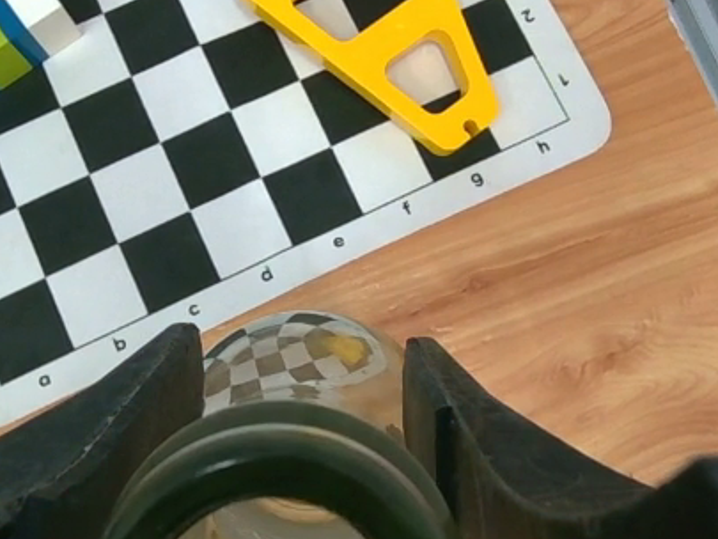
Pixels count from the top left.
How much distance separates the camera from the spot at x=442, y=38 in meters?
Around 0.362 m
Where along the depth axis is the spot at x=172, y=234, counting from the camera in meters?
Around 0.356 m
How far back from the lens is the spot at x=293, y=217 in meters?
Around 0.361 m
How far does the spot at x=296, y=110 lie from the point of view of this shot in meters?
Around 0.368 m
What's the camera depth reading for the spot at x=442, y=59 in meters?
Around 0.375 m
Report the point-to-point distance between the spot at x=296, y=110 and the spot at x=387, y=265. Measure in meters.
Around 0.087 m
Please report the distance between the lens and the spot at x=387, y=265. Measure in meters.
Around 0.361 m
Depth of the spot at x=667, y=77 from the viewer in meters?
Around 0.382 m
